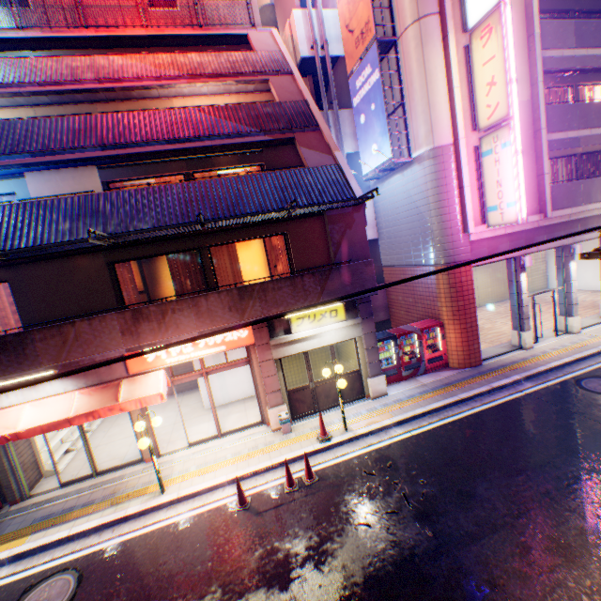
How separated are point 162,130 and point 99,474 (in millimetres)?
11992

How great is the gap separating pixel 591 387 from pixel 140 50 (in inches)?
906

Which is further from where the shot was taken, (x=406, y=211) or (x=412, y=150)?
(x=406, y=211)

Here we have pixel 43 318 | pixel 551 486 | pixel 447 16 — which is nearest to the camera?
pixel 551 486

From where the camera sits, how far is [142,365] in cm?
962

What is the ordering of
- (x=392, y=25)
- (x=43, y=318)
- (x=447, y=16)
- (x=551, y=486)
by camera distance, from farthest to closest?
(x=392, y=25) → (x=447, y=16) → (x=43, y=318) → (x=551, y=486)

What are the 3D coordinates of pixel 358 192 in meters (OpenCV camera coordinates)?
(1.92, -3.61, 9.99)

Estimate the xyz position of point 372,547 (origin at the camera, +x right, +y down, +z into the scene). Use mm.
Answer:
(1498, 5140, 6266)

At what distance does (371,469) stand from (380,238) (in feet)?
37.8

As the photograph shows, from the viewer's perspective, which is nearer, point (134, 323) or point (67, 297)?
point (134, 323)

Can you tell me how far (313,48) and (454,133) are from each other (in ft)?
27.8

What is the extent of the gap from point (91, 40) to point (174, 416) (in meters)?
16.6

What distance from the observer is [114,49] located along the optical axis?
1376 centimetres

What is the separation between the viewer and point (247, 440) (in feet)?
34.6

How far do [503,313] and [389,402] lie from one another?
12.9m

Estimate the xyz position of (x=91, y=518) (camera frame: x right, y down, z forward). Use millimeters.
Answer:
(-5753, 6011, 8273)

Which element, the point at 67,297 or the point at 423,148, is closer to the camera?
the point at 67,297

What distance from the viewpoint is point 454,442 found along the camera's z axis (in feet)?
28.9

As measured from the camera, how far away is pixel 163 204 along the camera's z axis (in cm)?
896

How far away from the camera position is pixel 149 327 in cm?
862

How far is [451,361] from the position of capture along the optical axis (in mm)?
13055

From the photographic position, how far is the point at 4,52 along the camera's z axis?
42.0 feet

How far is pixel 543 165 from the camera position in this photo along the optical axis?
1229cm
